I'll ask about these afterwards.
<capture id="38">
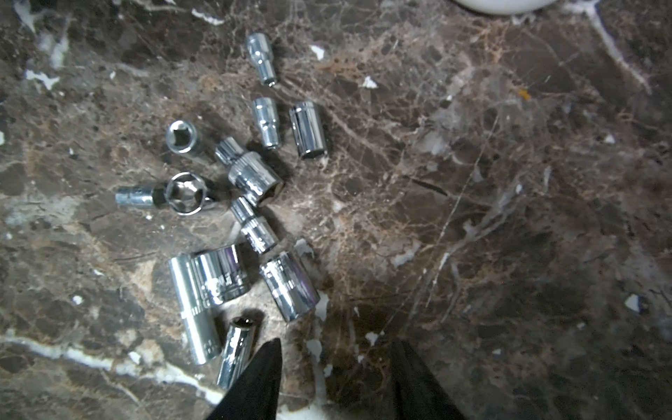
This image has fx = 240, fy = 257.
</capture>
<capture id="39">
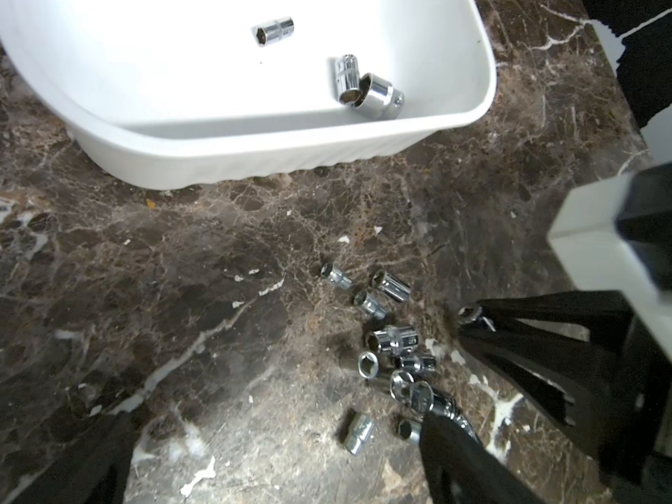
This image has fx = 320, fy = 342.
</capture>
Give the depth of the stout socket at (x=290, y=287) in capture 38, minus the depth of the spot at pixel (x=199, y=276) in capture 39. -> -62 mm
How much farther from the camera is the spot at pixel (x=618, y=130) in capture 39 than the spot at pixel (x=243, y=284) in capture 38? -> 359 mm
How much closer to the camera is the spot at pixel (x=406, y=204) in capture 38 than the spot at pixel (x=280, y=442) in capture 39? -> 54 mm
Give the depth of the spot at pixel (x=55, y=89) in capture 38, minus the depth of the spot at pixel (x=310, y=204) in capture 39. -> -84 mm
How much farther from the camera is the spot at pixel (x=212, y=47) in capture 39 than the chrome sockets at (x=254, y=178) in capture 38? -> 84 mm
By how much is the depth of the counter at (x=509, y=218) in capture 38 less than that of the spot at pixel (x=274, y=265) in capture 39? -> 75 mm
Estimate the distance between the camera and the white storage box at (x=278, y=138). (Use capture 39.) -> About 123 mm
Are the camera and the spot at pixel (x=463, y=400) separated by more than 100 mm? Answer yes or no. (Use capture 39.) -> Yes
